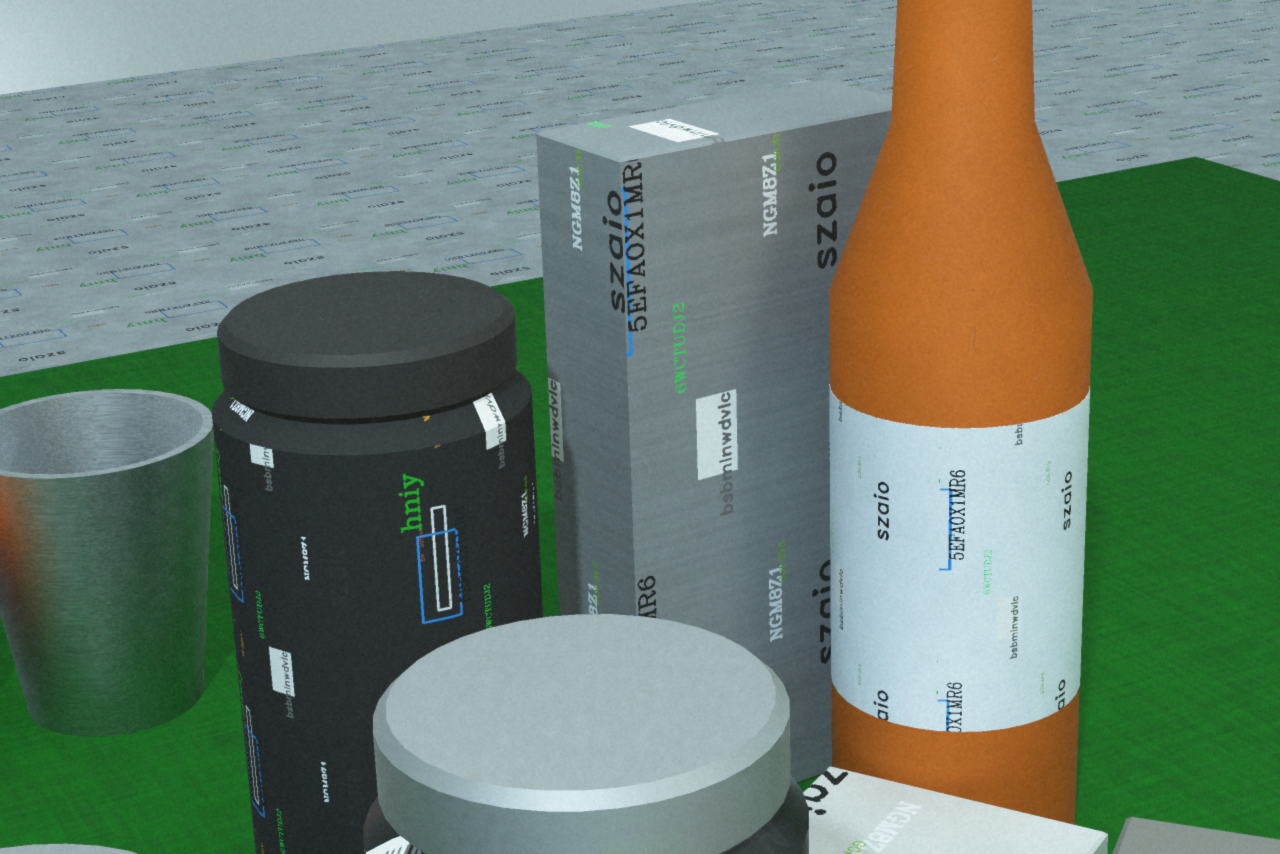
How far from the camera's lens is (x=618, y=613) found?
22.78 inches

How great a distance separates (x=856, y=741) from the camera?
573mm

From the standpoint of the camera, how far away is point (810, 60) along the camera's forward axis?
4.992 meters

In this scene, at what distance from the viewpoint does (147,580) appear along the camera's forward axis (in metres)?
0.639

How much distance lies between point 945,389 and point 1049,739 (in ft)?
0.310

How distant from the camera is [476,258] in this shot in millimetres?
3678

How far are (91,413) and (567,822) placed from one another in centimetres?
39.3

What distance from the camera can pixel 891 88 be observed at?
185.56 inches

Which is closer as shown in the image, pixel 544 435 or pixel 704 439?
pixel 704 439

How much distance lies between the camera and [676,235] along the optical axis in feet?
1.797

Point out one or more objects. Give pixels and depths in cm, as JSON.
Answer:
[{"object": "jar", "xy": [363, 519], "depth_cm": 49.5}]

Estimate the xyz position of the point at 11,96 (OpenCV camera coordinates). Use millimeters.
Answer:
(-1288, -677, 4914)

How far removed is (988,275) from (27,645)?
0.287 m

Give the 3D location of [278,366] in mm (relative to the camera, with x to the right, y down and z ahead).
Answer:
(-74, -12, 491)

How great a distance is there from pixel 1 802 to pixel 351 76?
4.468 meters

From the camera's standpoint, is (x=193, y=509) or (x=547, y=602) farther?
(x=547, y=602)

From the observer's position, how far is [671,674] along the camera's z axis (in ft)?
1.158

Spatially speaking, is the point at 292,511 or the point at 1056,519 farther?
the point at 1056,519
